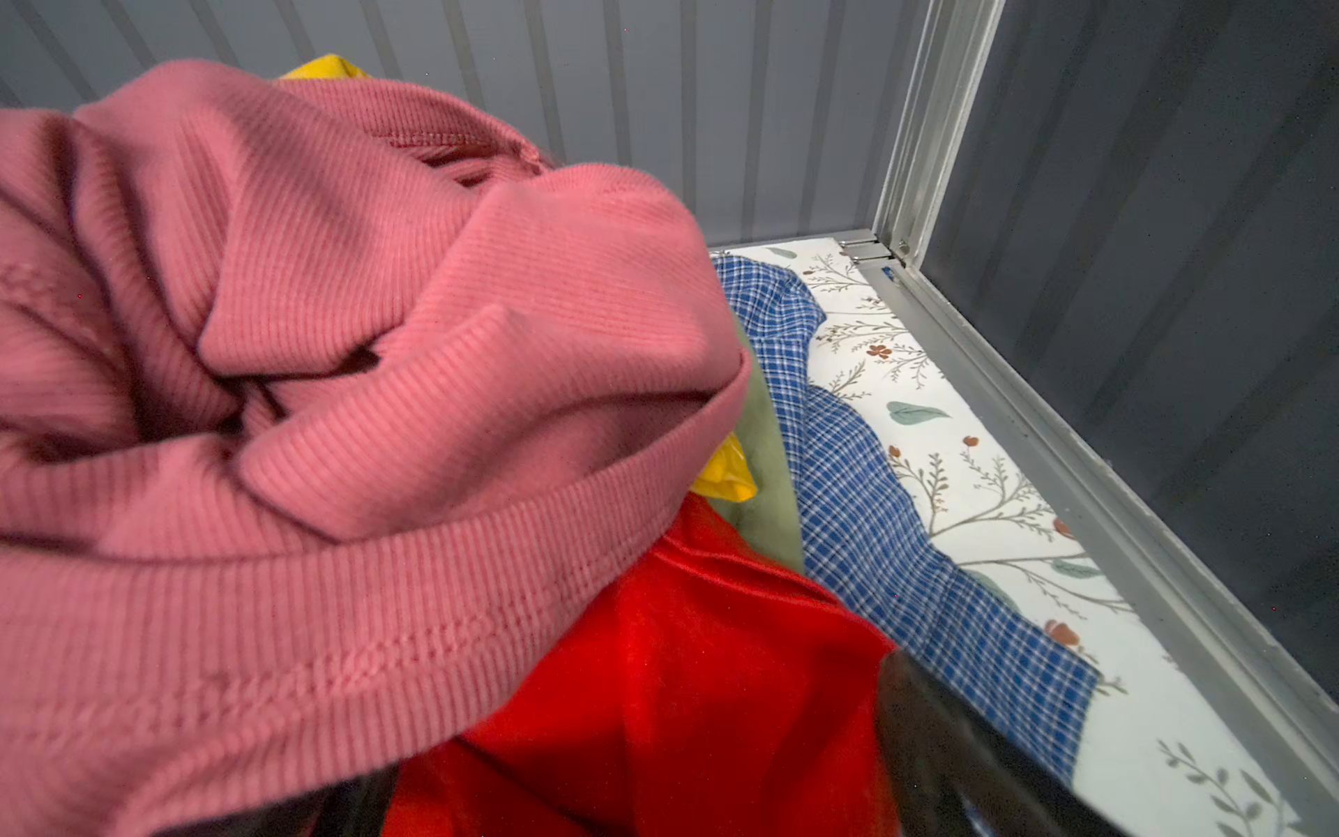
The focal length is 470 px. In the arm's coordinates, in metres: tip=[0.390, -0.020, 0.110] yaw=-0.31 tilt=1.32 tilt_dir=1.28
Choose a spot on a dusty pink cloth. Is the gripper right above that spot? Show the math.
Dusty pink cloth: pixel (276, 347)
Spot straight below the gripper: (657, 784)
Offset right in the image: about -0.054 m
Offset up in the image: about 0.026 m
Image right, in the arm's axes = (cos(yaw), sin(yaw)) = (cos(-0.31), sin(-0.31)) = (0.952, -0.305)
Image up, in the arm's axes = (-sin(yaw), cos(yaw)) = (0.305, 0.952)
Move = offset right * image right + offset up * image up = -0.054 * (0.952, -0.305) + 0.026 * (0.305, 0.952) = (-0.043, 0.041) m
New position = tip + move = (0.390, -0.020) + (-0.043, 0.041) = (0.347, 0.021) m
Length of the move = sqrt((-0.043)^2 + 0.041^2) = 0.059 m
Lined up (within 0.02 m)? 0.059 >= 0.02, so no
